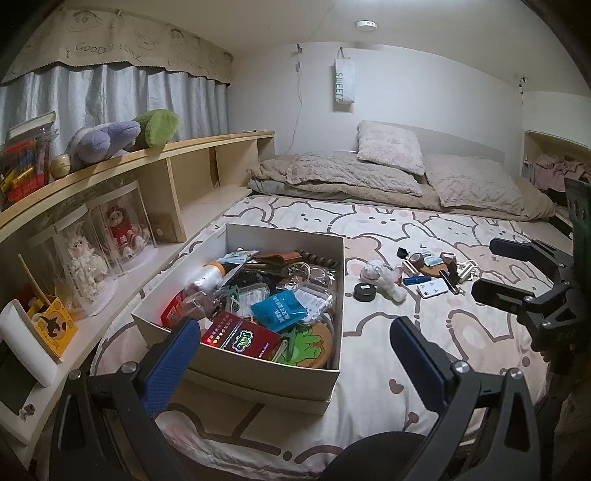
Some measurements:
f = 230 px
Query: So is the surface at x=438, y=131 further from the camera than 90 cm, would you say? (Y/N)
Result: Y
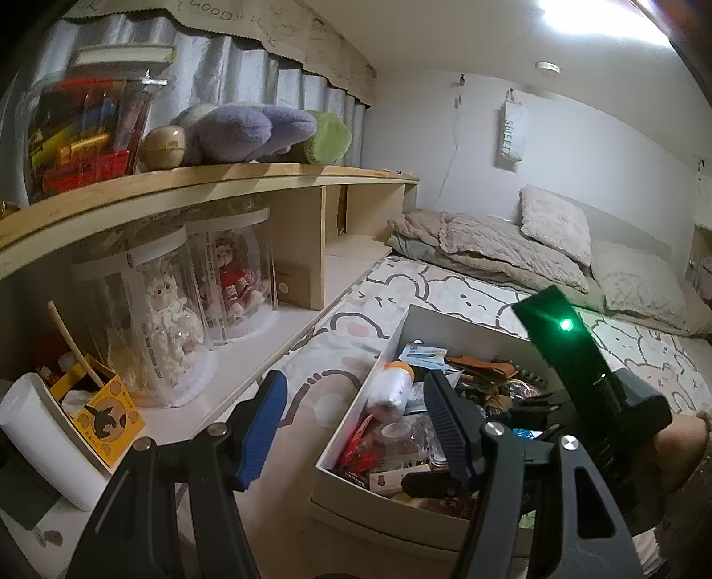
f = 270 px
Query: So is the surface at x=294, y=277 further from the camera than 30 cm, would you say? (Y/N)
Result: Y
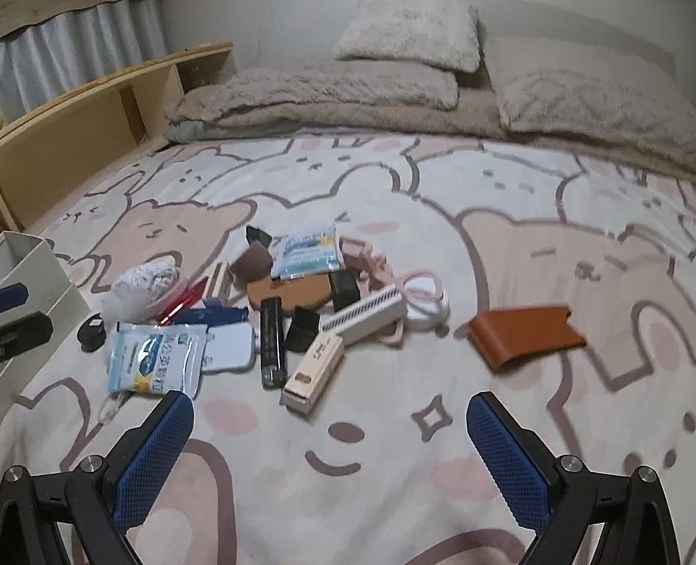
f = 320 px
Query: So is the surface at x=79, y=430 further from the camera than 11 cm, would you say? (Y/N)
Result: Y
